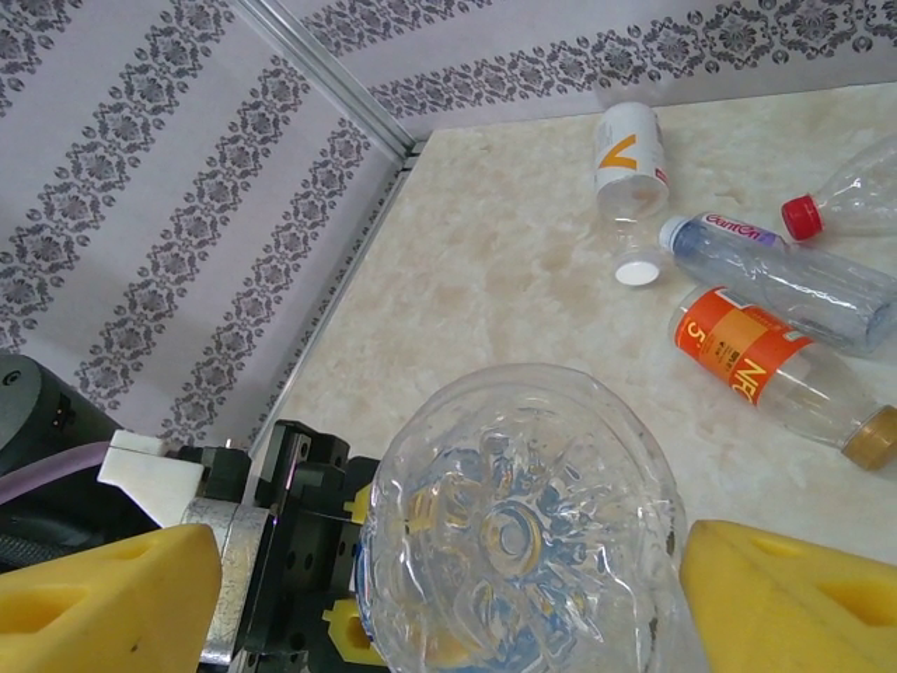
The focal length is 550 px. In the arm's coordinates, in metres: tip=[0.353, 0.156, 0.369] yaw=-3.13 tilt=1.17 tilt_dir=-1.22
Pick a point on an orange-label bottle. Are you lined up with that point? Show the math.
Orange-label bottle: pixel (739, 342)
Going straight down, the gripper lands at: (814, 668)
Offset right in the picture ≈ 0.027 m, after correcting for the viewing angle (in raw pixels, the point is left of the landing spot)
Offset up in the picture ≈ 0.190 m
Picture right, in the arm's axes = (cos(yaw), sin(yaw)) = (cos(-3.13), sin(-3.13)) = (-1.000, -0.012)
Picture up, in the arm's axes = (-sin(yaw), cos(yaw)) = (0.012, -1.000)
Move = offset right · picture right + offset up · picture up = 0.027 · (-1.000, -0.012) + 0.190 · (0.012, -1.000) = (-0.025, -0.190) m
Goal = tip + move = (0.353, 0.156) + (-0.025, -0.190) = (0.328, -0.034) m
Length of the move = √((-0.025)² + (-0.190)²) = 0.192 m
Lined up (within 0.02 m)? 0.192 ≥ 0.02, so no
